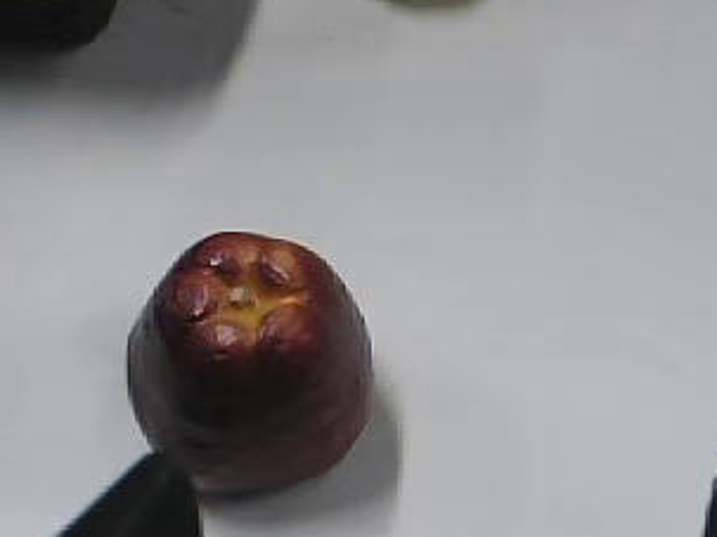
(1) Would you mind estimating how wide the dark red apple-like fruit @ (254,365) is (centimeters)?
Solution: 7.2
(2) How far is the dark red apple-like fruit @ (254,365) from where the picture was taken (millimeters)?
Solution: 322
